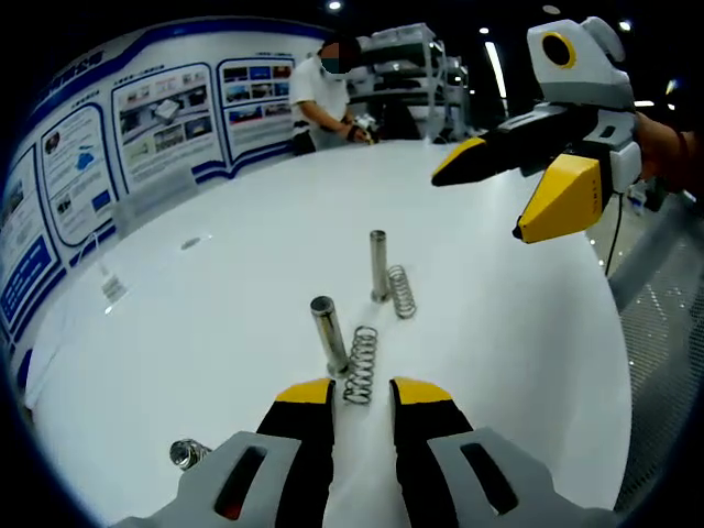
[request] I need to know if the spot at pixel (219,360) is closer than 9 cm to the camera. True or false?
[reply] false
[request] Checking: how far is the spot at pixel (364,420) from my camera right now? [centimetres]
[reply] 11 cm
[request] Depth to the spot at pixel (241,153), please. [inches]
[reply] 73 in
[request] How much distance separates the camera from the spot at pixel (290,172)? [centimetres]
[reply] 73 cm
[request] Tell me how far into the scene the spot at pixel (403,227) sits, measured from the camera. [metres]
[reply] 0.29 m
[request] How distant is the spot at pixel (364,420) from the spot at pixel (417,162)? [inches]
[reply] 29 in
